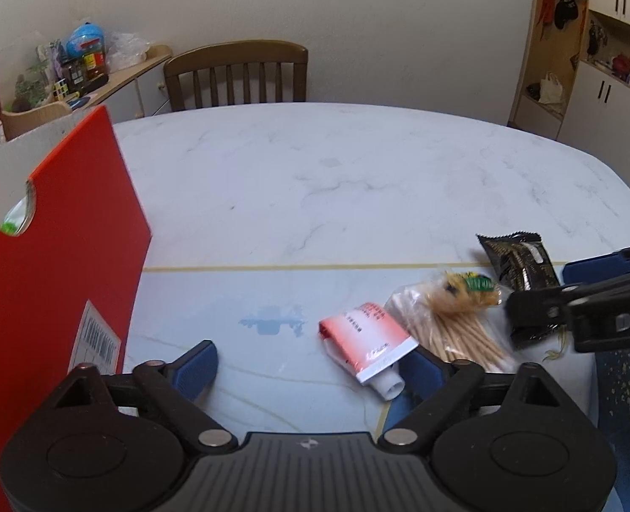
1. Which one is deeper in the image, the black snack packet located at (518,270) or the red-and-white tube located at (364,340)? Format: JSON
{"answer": "black snack packet"}
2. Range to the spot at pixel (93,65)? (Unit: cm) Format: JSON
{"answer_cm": 65.2}
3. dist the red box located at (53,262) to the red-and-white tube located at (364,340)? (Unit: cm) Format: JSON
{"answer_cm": 14.1}
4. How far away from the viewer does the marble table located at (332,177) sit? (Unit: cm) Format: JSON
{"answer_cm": 27.5}
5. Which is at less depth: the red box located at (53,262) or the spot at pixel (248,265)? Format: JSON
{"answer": "red box located at (53,262)"}
